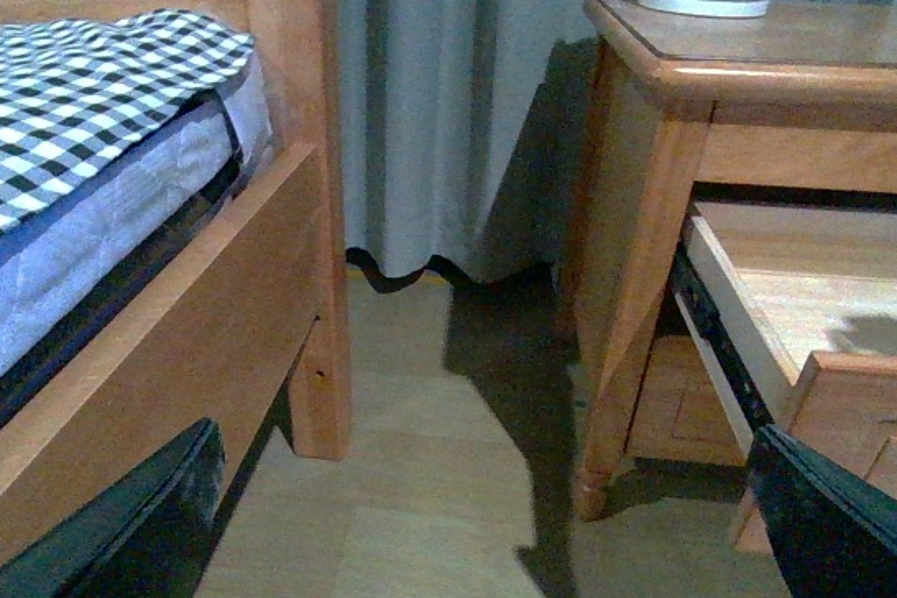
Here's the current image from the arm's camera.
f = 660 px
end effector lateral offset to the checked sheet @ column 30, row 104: 7.6 inches to the left
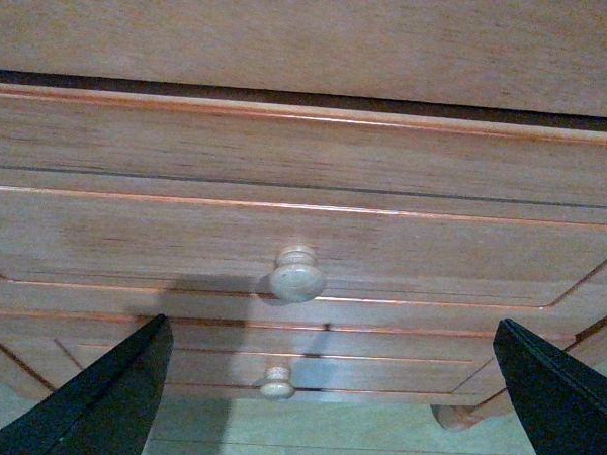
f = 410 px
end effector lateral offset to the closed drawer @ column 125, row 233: 2.9 inches to the left
